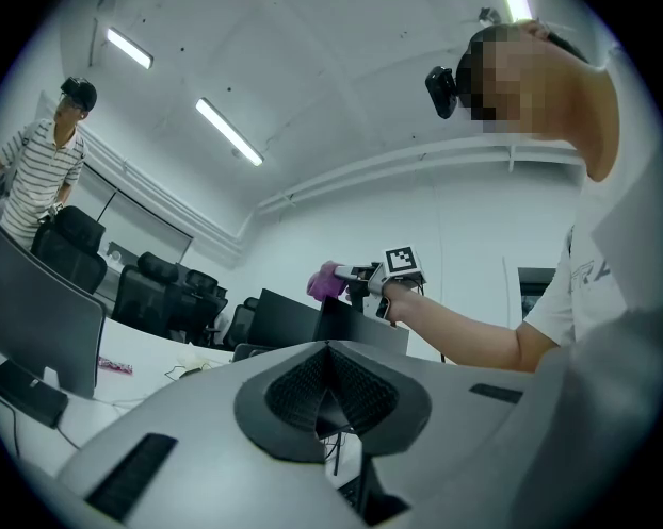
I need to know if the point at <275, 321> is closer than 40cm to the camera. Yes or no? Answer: no
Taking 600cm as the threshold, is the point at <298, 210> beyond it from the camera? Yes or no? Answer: no
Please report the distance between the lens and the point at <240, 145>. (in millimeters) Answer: Maybe 1625mm.
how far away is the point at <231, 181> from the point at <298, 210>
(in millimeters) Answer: It comes to 1655mm.
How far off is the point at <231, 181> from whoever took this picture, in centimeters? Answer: Maybe 283.8cm.
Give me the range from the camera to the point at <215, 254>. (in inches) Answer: I'd estimate 113.4in.
